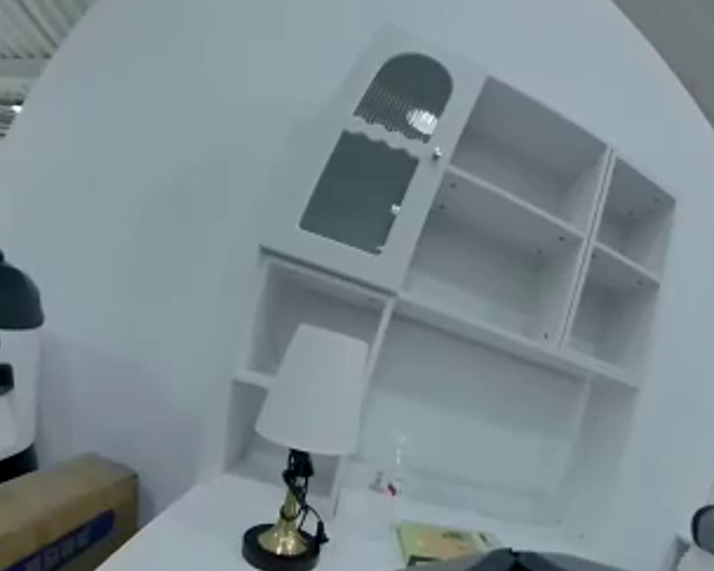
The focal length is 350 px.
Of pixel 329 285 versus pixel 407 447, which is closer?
pixel 329 285

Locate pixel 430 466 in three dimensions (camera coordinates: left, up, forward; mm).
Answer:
(-187, -521, 936)

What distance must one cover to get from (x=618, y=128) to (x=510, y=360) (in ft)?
3.403

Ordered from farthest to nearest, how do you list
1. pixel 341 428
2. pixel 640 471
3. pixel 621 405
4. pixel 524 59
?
pixel 524 59, pixel 640 471, pixel 621 405, pixel 341 428

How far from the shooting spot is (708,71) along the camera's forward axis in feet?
9.721

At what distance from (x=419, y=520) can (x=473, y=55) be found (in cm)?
148.2

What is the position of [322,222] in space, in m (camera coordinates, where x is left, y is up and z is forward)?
(0.073, 0.132, 0.804)

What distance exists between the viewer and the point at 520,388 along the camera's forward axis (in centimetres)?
97.1

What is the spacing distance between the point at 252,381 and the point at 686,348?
146.8 cm

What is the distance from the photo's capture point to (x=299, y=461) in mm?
557

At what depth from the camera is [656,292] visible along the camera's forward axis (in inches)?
30.68

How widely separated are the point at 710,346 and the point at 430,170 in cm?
132.8

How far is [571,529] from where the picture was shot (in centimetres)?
74.8

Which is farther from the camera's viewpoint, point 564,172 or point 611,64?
point 611,64

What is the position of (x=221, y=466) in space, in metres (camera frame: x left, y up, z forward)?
(0.330, -0.382, 0.778)

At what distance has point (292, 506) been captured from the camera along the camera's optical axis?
1.756ft

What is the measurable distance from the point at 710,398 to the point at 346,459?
145.7cm

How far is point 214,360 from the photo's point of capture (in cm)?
98.3

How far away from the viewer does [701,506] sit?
811 mm

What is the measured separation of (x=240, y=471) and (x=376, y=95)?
948 mm

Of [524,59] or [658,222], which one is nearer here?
[658,222]

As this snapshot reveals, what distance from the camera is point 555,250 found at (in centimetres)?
92.9

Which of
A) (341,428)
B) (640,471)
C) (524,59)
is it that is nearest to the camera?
(341,428)
